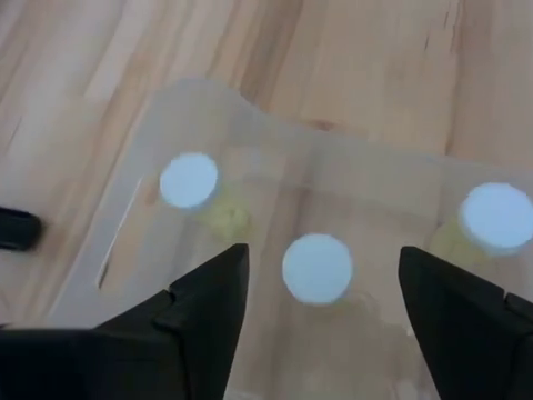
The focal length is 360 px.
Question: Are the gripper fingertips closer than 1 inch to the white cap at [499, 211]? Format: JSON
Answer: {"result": false}

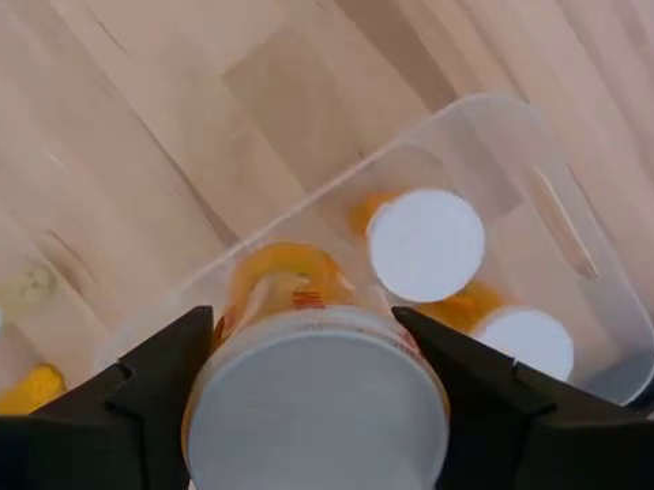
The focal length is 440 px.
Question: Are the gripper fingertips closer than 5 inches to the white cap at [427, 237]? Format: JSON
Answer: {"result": true}

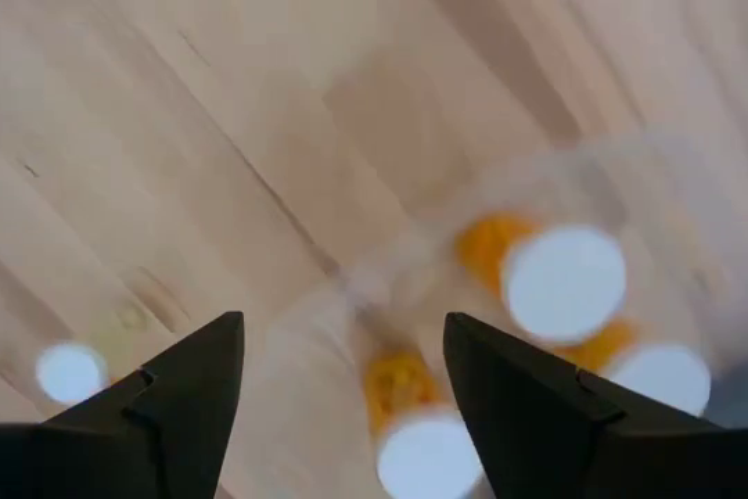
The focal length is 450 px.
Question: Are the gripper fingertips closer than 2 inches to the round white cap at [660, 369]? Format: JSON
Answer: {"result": false}

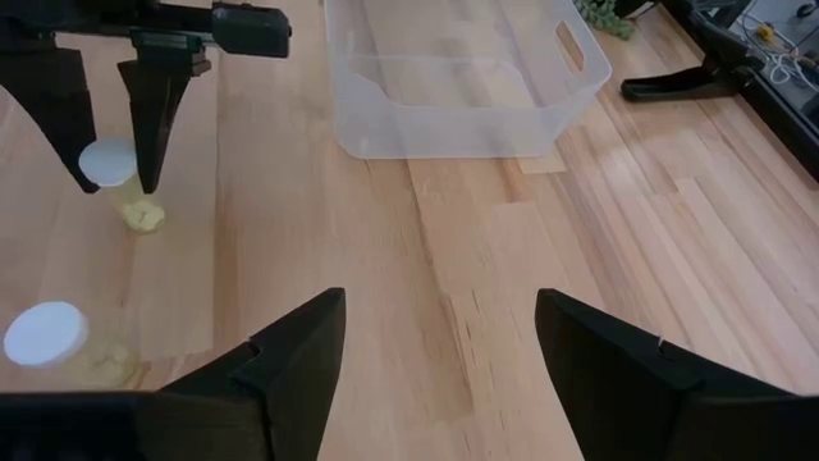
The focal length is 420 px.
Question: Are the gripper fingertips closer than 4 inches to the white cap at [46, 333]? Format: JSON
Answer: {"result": false}

